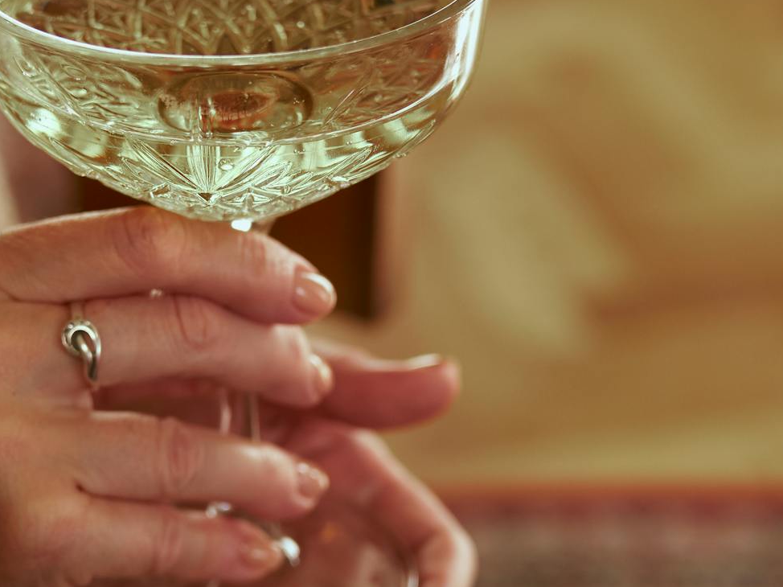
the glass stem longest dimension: 2.6 inches.
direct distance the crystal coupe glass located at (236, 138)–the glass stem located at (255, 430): 4.7 inches.
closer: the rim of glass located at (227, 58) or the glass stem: The rim of glass.
